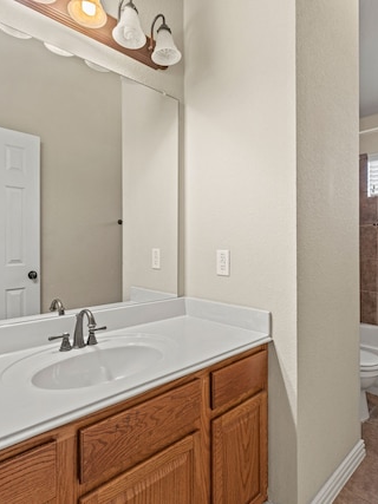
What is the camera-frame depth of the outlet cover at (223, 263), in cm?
157.8
